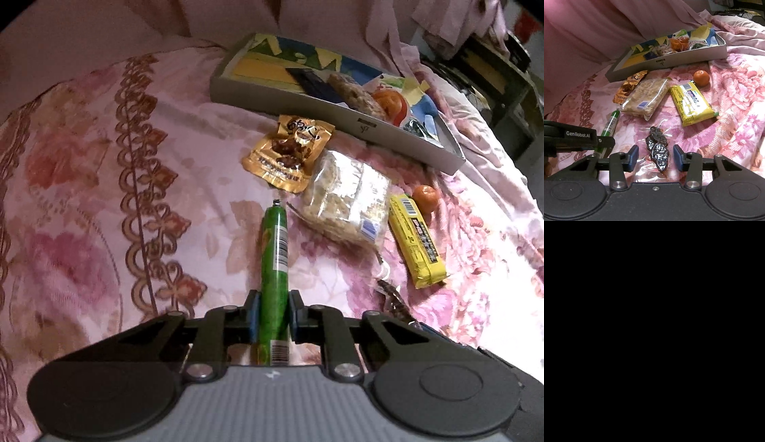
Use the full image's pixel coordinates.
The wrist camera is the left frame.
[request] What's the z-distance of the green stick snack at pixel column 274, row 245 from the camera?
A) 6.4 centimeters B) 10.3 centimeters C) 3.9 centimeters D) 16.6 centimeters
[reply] D
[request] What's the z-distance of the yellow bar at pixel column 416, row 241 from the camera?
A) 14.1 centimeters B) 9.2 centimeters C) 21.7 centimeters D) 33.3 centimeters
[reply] C
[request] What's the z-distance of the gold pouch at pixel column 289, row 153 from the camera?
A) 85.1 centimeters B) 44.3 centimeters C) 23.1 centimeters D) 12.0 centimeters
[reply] C
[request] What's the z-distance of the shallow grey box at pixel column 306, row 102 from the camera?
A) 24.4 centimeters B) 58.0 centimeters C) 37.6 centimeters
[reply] A
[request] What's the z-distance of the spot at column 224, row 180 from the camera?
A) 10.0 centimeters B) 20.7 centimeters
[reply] B
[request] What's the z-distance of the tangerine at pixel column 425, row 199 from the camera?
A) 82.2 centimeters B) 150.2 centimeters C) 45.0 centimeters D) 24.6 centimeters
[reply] D
